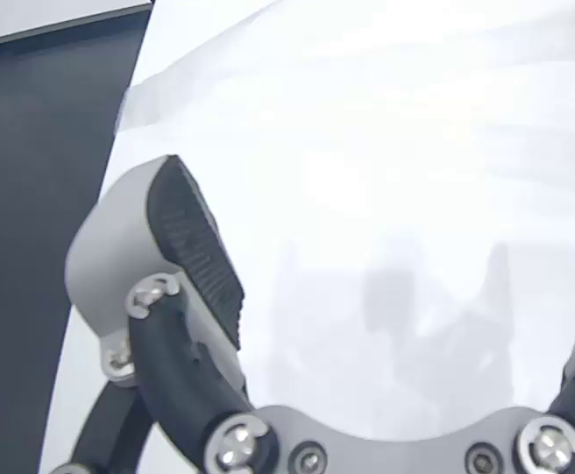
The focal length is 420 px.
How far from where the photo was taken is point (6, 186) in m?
0.646

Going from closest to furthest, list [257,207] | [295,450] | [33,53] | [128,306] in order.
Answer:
1. [295,450]
2. [128,306]
3. [257,207]
4. [33,53]

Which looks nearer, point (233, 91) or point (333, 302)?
point (333, 302)

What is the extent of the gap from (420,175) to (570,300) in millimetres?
104

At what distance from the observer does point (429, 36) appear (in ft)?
0.843

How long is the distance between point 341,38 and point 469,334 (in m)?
0.213

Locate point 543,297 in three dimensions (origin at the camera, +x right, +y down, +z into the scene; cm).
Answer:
(12.6, 3.3, 19.3)

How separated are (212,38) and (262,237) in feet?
0.554

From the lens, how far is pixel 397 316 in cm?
22.1

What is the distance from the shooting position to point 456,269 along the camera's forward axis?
0.215 m

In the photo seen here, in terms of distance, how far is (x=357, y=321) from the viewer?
9.01 inches

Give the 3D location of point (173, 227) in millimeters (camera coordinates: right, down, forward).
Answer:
(-26, -3, 106)

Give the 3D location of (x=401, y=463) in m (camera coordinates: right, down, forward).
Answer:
(0.016, 0.033, 0.063)

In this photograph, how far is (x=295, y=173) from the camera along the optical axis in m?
0.269

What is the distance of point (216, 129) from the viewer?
0.981 feet

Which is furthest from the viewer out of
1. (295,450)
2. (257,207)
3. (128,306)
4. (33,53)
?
(33,53)

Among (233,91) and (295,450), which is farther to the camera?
(233,91)

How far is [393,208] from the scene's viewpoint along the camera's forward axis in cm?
23.7

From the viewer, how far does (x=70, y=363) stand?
28.1 cm

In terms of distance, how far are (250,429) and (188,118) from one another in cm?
27.2

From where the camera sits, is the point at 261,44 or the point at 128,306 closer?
the point at 128,306

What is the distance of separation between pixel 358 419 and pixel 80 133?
0.575 m

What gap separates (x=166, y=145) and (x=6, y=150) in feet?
1.578
